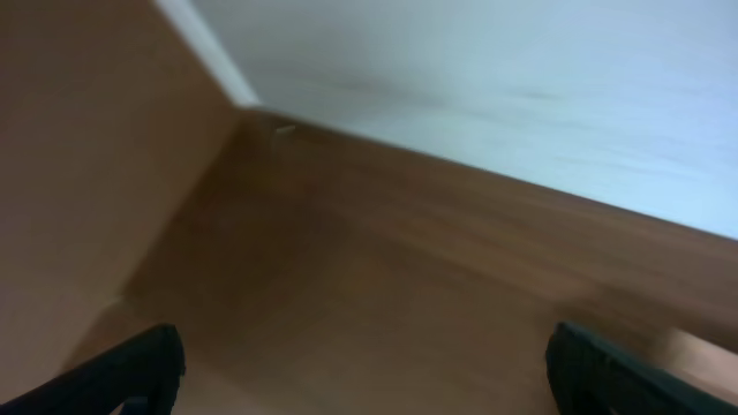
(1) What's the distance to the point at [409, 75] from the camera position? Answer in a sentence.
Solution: From the lens, the point at [409, 75] is about 0.464 meters away.
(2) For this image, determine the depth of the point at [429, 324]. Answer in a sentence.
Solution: The point at [429, 324] is at a depth of 0.482 meters.
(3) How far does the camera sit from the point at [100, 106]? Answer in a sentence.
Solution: The range from the camera to the point at [100, 106] is 0.542 meters.
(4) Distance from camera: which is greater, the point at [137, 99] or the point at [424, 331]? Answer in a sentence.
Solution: Looking at the point at [137, 99] and the point at [424, 331], the one further back is the point at [137, 99].
